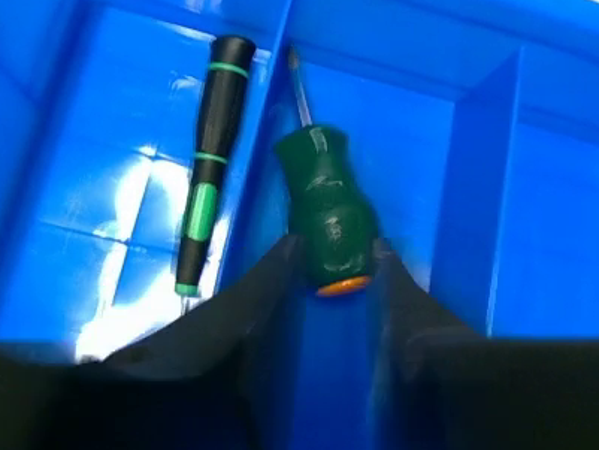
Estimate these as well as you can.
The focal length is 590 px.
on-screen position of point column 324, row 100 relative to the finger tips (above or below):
above
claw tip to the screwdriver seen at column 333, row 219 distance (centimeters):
5.2
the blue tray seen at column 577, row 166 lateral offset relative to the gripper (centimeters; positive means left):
-10.6
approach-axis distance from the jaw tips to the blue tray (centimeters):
9.4
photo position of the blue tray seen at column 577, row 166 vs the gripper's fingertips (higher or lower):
higher
